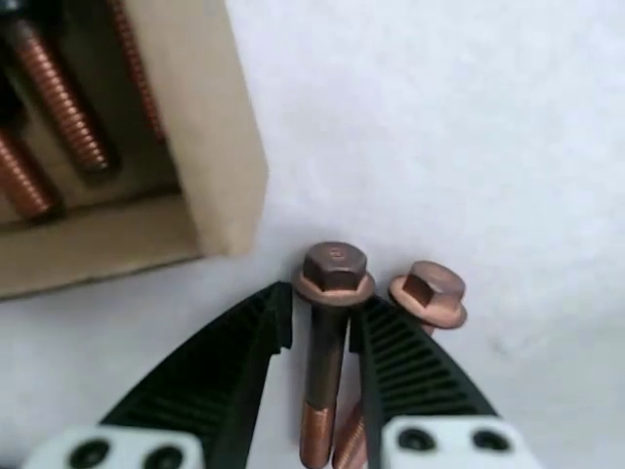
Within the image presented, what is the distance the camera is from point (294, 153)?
11.6cm

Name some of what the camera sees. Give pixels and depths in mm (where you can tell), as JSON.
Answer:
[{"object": "cardboard box", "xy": [230, 148]}, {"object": "copper bolt", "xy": [335, 273], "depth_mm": 105}]

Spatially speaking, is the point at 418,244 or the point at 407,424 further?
the point at 418,244

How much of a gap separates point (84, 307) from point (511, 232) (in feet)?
0.408

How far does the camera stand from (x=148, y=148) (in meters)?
0.110

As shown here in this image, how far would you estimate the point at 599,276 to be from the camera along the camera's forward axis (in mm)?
128

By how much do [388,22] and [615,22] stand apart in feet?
0.184

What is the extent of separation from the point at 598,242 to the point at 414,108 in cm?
6.6

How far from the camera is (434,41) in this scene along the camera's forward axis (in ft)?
0.351

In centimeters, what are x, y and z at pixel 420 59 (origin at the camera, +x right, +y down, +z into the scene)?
(2.6, -4.3, 10.8)

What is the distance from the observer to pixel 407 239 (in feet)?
0.406

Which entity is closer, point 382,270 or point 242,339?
point 242,339

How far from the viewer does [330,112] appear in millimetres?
113

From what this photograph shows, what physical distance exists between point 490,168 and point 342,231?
0.140ft

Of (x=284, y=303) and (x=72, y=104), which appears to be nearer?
(x=72, y=104)

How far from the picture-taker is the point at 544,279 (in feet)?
0.421

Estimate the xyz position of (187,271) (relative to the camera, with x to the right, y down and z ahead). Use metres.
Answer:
(-0.036, 0.011, 0.126)

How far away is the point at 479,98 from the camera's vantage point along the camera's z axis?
0.111m
